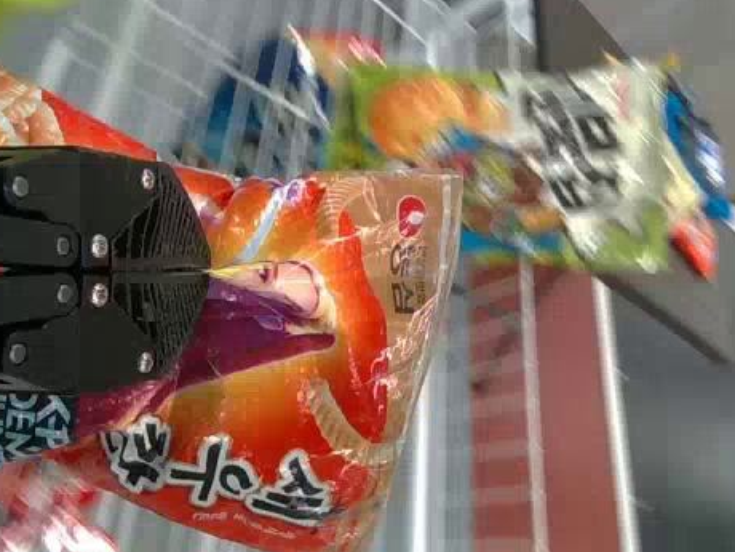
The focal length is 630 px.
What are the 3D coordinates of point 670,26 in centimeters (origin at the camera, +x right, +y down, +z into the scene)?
(86.5, -71.6, 171.8)

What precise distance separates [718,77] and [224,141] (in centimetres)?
169.9

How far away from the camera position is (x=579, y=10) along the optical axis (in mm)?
1448

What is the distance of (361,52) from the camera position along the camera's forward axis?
0.55 metres

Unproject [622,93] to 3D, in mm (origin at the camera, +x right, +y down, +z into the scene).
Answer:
(171, -123, 408)

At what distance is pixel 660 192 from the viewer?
1.215 feet

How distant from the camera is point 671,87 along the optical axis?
5.174ft

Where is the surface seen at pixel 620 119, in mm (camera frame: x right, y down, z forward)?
(164, -102, 395)

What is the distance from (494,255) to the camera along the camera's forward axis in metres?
0.41

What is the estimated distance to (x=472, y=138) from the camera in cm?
41.3

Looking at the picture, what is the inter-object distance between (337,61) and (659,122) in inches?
10.29

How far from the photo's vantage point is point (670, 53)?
173.0cm

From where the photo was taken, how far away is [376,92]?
0.45 m

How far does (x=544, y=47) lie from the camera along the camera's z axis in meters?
1.27
